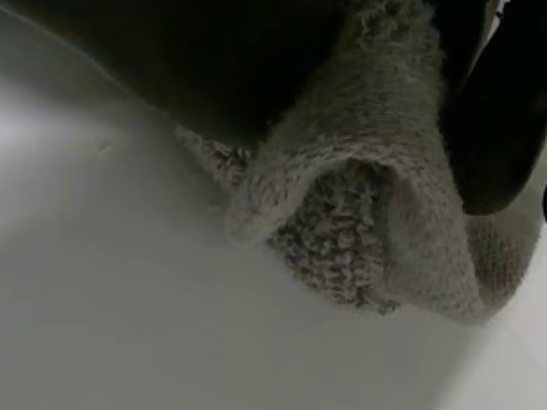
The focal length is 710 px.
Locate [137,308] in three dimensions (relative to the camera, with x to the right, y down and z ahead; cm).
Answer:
(-2.6, 2.0, 14.1)

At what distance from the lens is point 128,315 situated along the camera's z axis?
14.0cm

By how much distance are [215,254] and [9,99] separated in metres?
0.05

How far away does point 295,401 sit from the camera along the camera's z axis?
0.14 metres

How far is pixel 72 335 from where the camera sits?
134mm

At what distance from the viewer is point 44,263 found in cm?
13.9

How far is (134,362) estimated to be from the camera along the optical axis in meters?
0.14

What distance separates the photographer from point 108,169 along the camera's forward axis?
0.15 metres

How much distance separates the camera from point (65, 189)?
148 mm

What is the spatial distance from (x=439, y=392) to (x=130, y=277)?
73mm

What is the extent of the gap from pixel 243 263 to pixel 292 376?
2.7cm

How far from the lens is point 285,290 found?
0.511 ft

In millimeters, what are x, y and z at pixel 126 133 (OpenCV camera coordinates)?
(-31, -15, 160)

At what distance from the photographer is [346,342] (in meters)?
0.15

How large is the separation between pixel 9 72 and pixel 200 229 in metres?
0.05

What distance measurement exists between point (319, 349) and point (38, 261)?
0.06 m

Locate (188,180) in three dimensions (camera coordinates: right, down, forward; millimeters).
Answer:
(-18, -5, 160)

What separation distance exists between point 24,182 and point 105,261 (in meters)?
0.02
